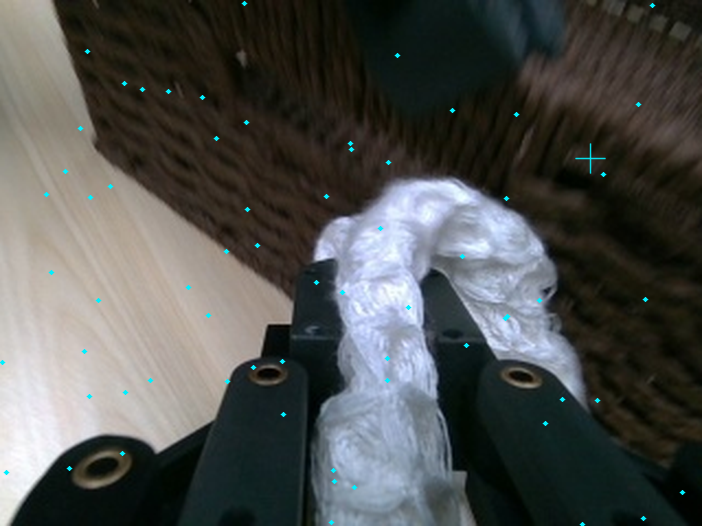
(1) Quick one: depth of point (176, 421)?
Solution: 6.0 inches.
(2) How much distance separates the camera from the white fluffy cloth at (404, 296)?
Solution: 3.2 inches.
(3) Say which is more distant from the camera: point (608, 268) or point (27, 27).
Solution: Point (27, 27).
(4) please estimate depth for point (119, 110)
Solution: 7.2 inches.
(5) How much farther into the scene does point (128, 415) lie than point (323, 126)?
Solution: 1.1 inches.
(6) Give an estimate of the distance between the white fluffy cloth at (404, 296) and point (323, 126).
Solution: 2.3 inches.
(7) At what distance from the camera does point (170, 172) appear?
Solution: 7.4 inches.
